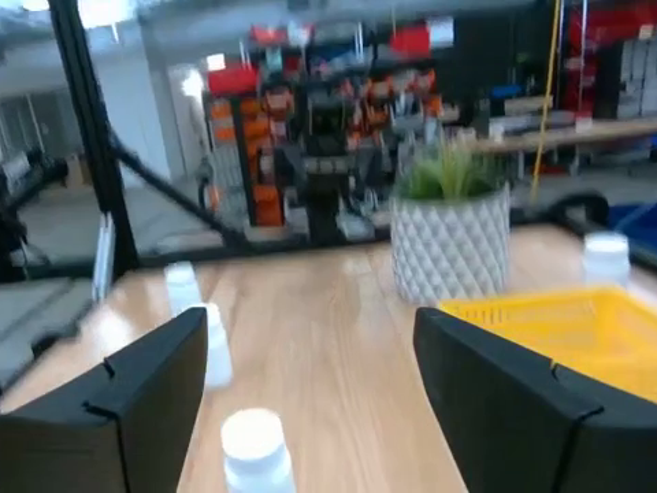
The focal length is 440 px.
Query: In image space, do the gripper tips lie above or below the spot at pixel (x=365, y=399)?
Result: above
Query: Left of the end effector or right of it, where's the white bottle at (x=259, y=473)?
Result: left
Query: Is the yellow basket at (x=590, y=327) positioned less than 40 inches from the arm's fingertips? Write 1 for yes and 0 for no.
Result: 1
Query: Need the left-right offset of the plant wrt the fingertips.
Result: right: 7.3 inches
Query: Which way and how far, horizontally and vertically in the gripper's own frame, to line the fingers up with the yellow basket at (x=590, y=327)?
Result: right: 10.4 inches and down: 5.5 inches
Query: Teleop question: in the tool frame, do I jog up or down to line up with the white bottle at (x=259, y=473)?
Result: down
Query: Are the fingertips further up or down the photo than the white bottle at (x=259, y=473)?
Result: up
